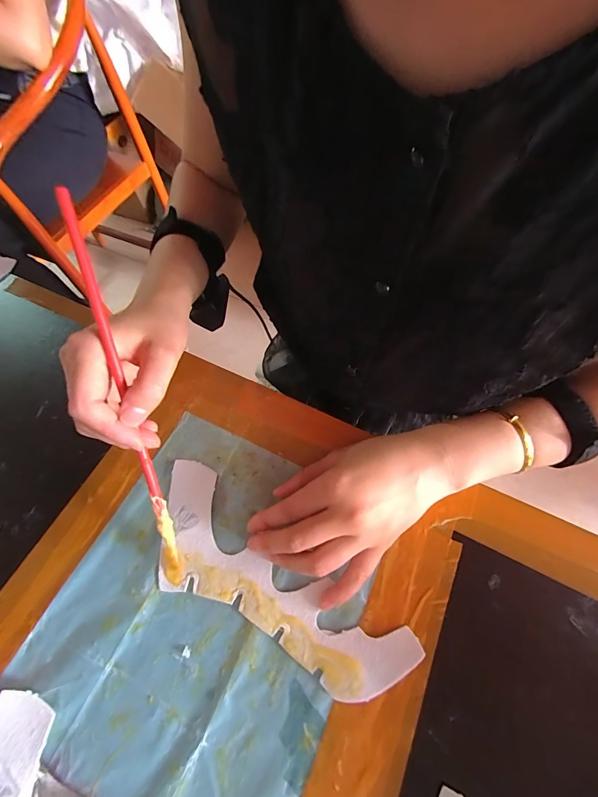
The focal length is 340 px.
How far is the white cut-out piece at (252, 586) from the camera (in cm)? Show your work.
Edges: (171, 469), (417, 666)
Physical span parallel to the image plane ≈ 22.9 cm
Span in pixels = √((417 − 171)² + (666 − 469)²) = 315 px
Depth = focal length × physical span / span in pixels = 340 × 22.9 / 315 = 24.7 cm
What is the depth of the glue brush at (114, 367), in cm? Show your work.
Edges: (64, 186), (179, 585)
Physical span parallel to the image plane ≈ 27.0 cm
Span in pixels = √((179 − 64)² + (585 − 186)²) = 415 px
Depth = focal length × physical span / span in pixels = 340 × 27.0 / 415 = 22.1 cm
